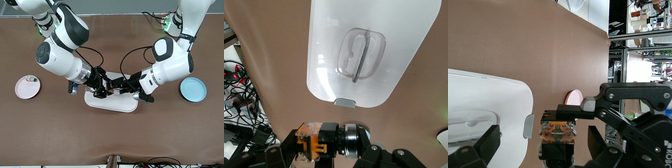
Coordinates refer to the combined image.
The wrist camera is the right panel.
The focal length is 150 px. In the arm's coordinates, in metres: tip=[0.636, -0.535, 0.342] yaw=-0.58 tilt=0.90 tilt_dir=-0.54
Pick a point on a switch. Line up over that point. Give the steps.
Switch: pixel (557, 136)
Where the gripper would land: (470, 107)
Gap right in the image ≈ 0.023 m
Gap up in the image ≈ -0.013 m
Image right, in the arm's axes = (cos(yaw), sin(yaw)) = (cos(-0.58), sin(-0.58)) = (0.836, -0.548)
Image up, in the arm's axes = (-sin(yaw), cos(yaw)) = (0.548, 0.836)
Move = gap right × image right + gap up × image up = 0.023 × (0.836, -0.548) + (-0.013) × (0.548, 0.836) = (0.012, -0.023) m
Goal = tip + move = (0.636, -0.535) + (0.012, -0.023) = (0.648, -0.558) m
Distance to move = √(0.012² + (-0.023)²) = 0.026 m
Lined up before the move (within 0.02 m)? 0.026 ≥ 0.02, so no
